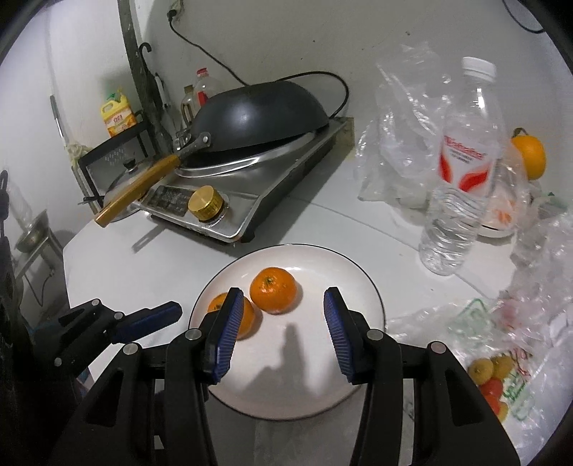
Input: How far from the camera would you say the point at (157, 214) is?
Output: Roughly 30.6 cm from the viewpoint.
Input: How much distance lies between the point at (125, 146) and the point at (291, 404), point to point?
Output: Somewhere around 120.0 cm.
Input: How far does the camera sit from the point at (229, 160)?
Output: The depth is 31.5 cm.
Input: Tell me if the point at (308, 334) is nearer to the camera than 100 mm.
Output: No.
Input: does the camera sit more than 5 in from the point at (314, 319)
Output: Yes.
